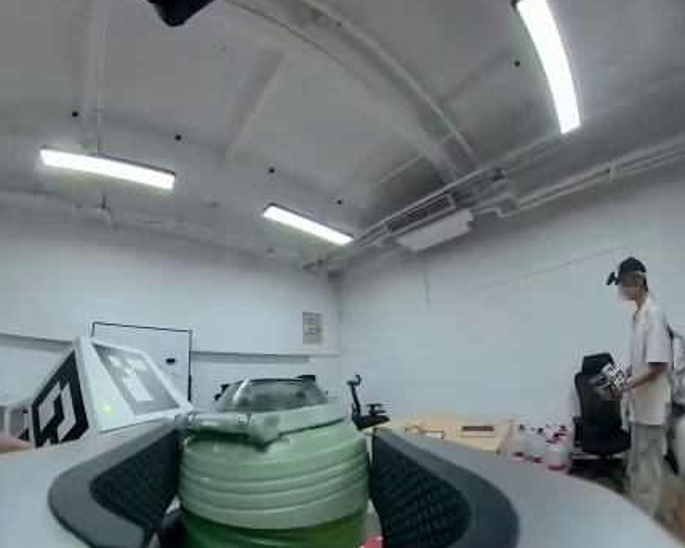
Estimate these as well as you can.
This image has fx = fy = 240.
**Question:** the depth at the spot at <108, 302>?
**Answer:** In this image, the depth of the spot at <108, 302> is roughly 208.3cm.

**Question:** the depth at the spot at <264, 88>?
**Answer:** In this image, the depth of the spot at <264, 88> is roughly 181.7cm.

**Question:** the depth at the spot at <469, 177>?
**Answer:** In this image, the depth of the spot at <469, 177> is roughly 242.5cm.

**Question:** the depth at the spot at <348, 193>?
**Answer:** In this image, the depth of the spot at <348, 193> is roughly 332.2cm.

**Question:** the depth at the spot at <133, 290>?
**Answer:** In this image, the depth of the spot at <133, 290> is roughly 237.1cm.

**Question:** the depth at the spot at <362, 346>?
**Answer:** In this image, the depth of the spot at <362, 346> is roughly 433.5cm.

